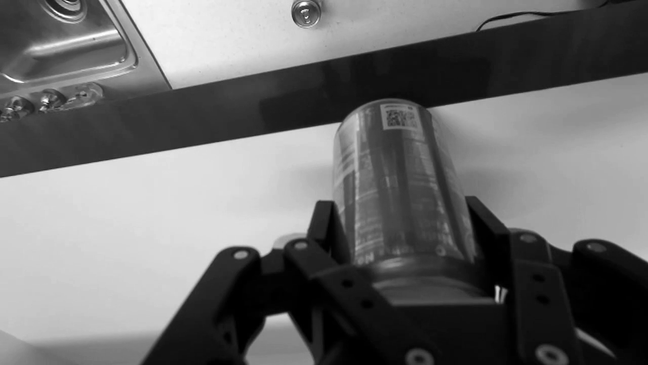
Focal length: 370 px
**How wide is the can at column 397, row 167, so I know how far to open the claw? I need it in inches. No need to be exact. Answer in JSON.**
{"answer_in": 2}

